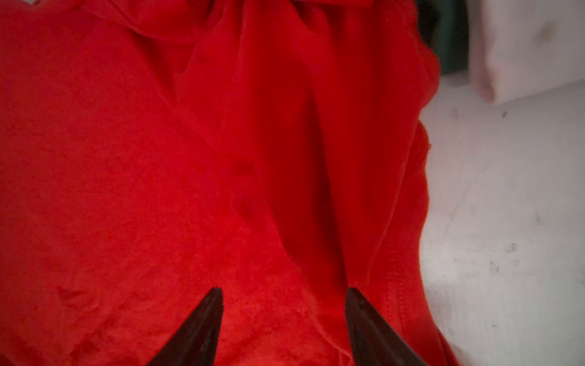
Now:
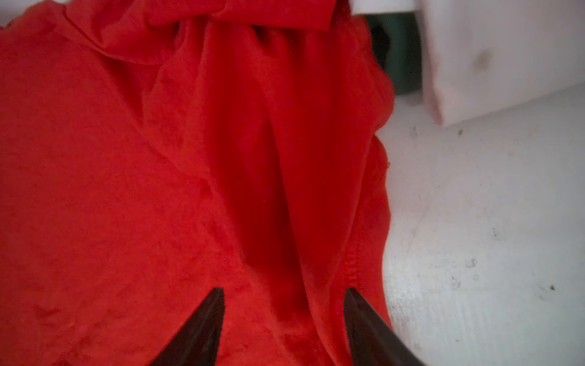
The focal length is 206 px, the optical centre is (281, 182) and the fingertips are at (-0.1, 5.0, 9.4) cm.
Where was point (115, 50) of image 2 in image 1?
[148, 27]
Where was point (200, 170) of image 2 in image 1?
[237, 151]
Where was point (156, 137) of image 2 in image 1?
[190, 117]
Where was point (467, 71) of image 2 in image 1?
[529, 44]
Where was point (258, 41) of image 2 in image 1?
[299, 17]
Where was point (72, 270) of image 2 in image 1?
[97, 251]
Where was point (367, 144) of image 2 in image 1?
[414, 123]
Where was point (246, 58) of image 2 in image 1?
[287, 34]
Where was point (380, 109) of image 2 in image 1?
[426, 88]
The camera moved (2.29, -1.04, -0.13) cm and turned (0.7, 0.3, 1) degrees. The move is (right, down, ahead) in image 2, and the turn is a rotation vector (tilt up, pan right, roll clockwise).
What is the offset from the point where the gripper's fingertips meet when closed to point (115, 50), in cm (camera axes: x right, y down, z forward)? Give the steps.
In image 1: (148, 27)
Lens distortion: small
Without the rotation = (148, 27) rotated by (-0.7, -0.3, -1) degrees = (145, 33)
Shift in x = 145 − 115 = 30 px
Pixels from centre = 145 − 281 = -136 px
Depth = (focal length × move right − pixels from centre × move ahead) / shift = (206 × 2.29 − (-136) × (-0.13)) / 30 = (471.74 − 17.68) / 30 = 454.06 / 30 = 15.1 cm
Right of the camera ≈ -12.2 cm
Down from the camera ≈ -9.1 cm
Offset = (right, down, depth) − fingertips = (-12.2, -9.1, 15.1) − (-0.1, 5.0, 9.4) = (-12.1, -14.1, 5.7) cm
Between the fingers? no
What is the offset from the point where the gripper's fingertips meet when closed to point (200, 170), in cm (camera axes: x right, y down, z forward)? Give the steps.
In image 1: (237, 151)
Lens distortion: small
Without the rotation = (237, 151) rotated by (-0.7, -0.3, -1) degrees = (235, 154)
Shift in x = 235 − 200 = 35 px
Pixels from centre = 235 − 281 = -46 px
Depth = (focal length × move right − pixels from centre × move ahead) / shift = (206 × 2.29 − (-46) × (-0.13)) / 35 = (471.74 − 5.98) / 35 = 465.76 / 35 = 13.3 cm
Right of the camera = (x − centre x) × depth / focal length = (200 − 281) × 13.3 / 206 = -5.2 cm
Down from the camera = (y − centre y) × depth / focal length = (170 − 182) × 13.3 / 206 = -0.8 cm
Offset = (right, down, depth) − fingertips = (-5.2, -0.8, 13.3) − (-0.1, 5.0, 9.4) = (-5.1, -5.8, 3.9) cm
Between the fingers? no
